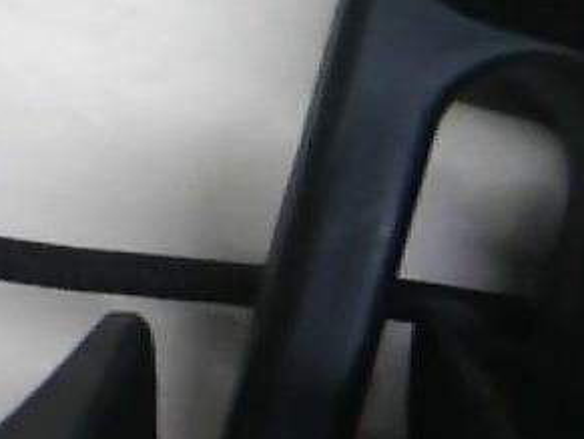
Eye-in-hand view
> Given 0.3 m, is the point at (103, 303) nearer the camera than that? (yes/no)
Yes.
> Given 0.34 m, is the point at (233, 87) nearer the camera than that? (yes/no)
Yes.
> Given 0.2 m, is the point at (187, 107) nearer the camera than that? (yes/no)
Yes.
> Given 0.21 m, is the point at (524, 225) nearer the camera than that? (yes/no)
Yes.
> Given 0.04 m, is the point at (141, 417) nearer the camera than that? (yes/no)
No.
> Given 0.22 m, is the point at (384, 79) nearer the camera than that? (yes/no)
Yes.
